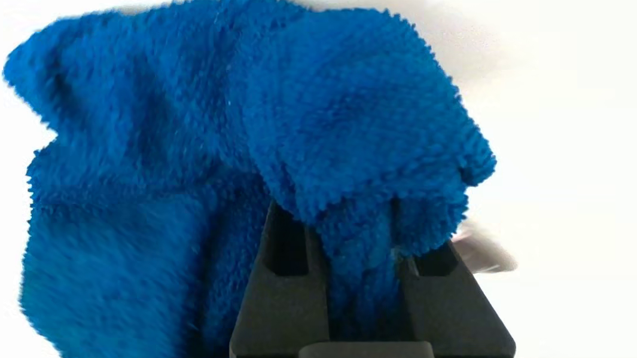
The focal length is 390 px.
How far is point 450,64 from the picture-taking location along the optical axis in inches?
5.60

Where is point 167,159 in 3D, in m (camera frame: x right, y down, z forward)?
(-0.048, -0.006, 0.124)

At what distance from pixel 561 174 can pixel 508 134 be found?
0.022 metres

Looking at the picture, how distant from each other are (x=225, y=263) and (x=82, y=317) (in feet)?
0.172

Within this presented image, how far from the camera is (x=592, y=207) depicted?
0.441ft

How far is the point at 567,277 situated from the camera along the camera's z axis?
0.135 meters

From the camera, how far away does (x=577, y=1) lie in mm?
133

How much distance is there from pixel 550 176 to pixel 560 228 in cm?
1.8

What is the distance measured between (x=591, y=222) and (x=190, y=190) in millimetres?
136

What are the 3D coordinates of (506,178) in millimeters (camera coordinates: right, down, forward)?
(67, 0, 141)

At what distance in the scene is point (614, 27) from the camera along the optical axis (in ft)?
0.434

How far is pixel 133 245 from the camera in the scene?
126 mm

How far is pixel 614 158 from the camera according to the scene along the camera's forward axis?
133 mm

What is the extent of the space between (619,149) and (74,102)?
179 millimetres

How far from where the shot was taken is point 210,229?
0.128 metres

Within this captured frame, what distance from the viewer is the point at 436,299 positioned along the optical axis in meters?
0.080

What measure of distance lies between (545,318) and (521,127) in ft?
0.220

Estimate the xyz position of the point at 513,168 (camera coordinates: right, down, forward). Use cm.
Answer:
(6.9, -0.4, 14.0)
